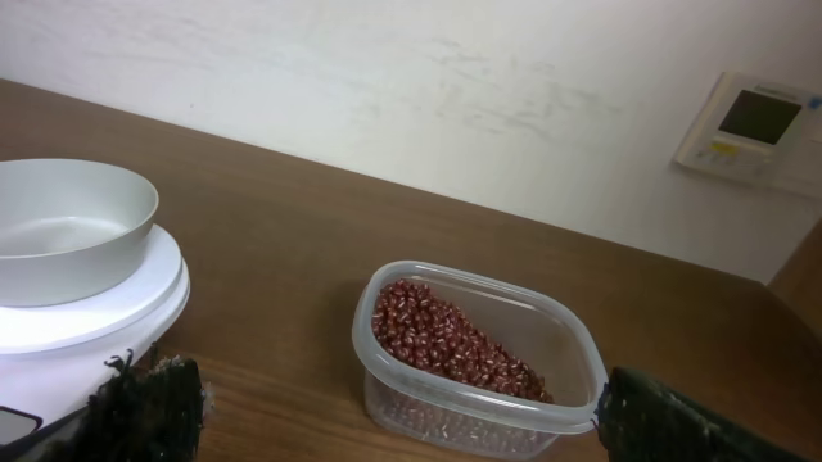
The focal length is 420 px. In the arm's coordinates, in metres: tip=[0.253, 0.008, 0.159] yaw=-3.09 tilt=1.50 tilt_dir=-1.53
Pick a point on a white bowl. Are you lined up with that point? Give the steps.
White bowl: pixel (78, 204)
Where the gripper would land if lowered straight down: below the image
Gap right in the image ≈ -0.228 m
Gap up in the image ≈ 0.208 m
Image right, in the arm's axes = (cos(yaw), sin(yaw)) = (cos(-3.09), sin(-3.09)) = (-0.999, -0.052)
Image up, in the arm's axes = (-sin(yaw), cos(yaw)) = (0.052, -0.999)
Move = gap right × image right + gap up × image up = -0.228 × (-0.999, -0.052) + 0.208 × (0.052, -0.999) = (0.239, -0.196) m
Target = tip + move = (0.253, 0.008) + (0.239, -0.196) = (0.492, -0.188) m
Distance to move = √(0.239² + (-0.196)²) = 0.309 m
Lined up (within 0.02 m)? 0.309 ≥ 0.02, so no
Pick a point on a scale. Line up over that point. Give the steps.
Scale: pixel (64, 338)
Where the gripper would land if lowered straight down: below the image
Gap right in the image ≈ -0.171 m
Gap up in the image ≈ 0.108 m
Image right, in the arm's axes = (cos(yaw), sin(yaw)) = (cos(-3.09), sin(-3.09)) = (-0.999, -0.052)
Image up, in the arm's axes = (-sin(yaw), cos(yaw)) = (0.052, -0.999)
Move = gap right × image right + gap up × image up = -0.171 × (-0.999, -0.052) + 0.108 × (0.052, -0.999) = (0.176, -0.099) m
Target = tip + move = (0.253, 0.008) + (0.176, -0.099) = (0.429, -0.091) m
Distance to move = √(0.176² + (-0.099)²) = 0.202 m
Lined up already (within 0.02 m)? 0.202 ≥ 0.02, so no
